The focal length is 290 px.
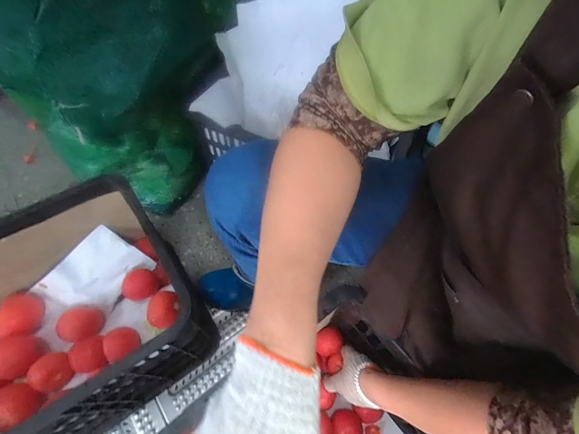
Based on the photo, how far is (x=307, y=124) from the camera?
9.83 inches

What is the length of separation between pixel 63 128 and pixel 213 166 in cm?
73.2

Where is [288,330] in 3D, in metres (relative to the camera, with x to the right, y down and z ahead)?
(-0.001, 0.073, 0.185)

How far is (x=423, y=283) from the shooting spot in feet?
1.203

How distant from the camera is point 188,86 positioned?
2.879ft

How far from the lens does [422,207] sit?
35.4cm

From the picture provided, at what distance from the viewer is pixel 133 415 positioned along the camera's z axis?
0.621 meters

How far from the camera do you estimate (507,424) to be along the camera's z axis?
254mm

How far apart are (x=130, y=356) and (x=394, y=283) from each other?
37.5cm

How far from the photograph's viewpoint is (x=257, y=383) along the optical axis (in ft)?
0.567

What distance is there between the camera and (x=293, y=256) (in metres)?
0.208

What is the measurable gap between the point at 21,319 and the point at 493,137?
33.65 inches

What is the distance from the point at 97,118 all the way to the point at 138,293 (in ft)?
1.703

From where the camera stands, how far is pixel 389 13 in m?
0.198

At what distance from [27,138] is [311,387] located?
1767 millimetres

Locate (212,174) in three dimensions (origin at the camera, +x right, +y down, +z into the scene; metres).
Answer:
(-0.082, -0.046, 0.309)

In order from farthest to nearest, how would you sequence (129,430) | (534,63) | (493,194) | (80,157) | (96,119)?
1. (80,157)
2. (96,119)
3. (129,430)
4. (493,194)
5. (534,63)

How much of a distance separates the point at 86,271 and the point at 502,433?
0.738 m

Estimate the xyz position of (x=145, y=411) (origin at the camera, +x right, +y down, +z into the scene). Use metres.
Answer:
(-0.312, 0.422, 0.625)

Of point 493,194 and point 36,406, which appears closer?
point 493,194

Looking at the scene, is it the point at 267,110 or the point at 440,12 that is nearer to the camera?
the point at 440,12

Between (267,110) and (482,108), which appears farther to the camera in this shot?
(267,110)

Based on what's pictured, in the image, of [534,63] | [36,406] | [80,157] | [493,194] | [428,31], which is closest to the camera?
[534,63]
